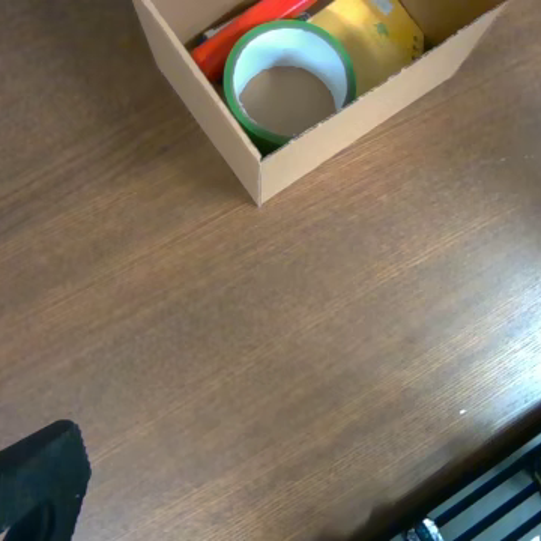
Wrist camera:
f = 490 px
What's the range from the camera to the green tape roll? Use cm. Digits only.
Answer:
35.0
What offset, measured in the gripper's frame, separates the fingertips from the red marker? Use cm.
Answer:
7.5 to the left, 6.6 up, 30.7 forward
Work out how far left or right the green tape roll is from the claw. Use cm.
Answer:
2.7 to the left
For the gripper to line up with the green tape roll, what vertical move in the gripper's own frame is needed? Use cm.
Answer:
6.5 up
